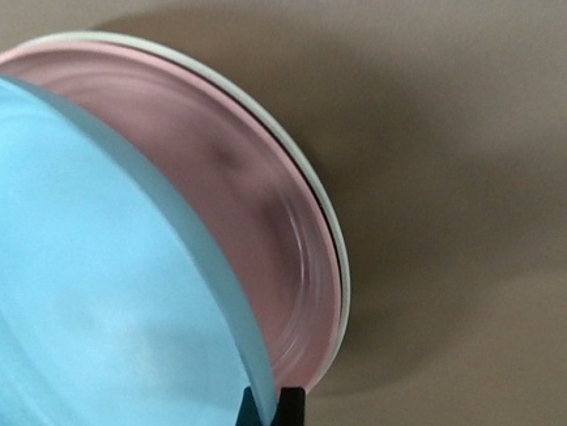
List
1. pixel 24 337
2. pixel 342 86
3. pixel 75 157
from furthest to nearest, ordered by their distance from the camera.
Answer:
pixel 24 337 → pixel 342 86 → pixel 75 157

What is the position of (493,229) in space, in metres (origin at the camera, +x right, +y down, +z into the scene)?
(0.081, 0.006, 0.191)

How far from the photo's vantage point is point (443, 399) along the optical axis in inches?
9.20

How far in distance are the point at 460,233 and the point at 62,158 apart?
5.78 inches

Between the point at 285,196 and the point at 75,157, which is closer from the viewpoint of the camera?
the point at 75,157

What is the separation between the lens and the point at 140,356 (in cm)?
19.7

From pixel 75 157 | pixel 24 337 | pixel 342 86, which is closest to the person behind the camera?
pixel 75 157

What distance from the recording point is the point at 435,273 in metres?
0.207

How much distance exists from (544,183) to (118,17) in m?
0.173

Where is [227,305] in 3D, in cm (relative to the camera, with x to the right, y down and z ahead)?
(-1.4, 2.4, 13.2)

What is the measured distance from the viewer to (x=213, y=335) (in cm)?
17.4

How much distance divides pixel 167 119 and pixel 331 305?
0.310 feet

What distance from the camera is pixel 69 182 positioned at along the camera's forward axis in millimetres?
172

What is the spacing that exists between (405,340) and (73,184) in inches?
6.00

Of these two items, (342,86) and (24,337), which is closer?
(342,86)

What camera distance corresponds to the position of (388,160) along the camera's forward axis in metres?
0.192

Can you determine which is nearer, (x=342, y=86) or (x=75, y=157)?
(x=75, y=157)

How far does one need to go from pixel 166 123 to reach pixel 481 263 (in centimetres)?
13.5

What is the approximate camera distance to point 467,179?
0.186m

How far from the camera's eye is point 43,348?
0.214 meters

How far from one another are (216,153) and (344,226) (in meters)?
0.060

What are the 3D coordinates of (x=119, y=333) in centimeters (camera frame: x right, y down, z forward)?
(-6.3, 4.7, 19.8)

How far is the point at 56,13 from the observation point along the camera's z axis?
21.0 centimetres
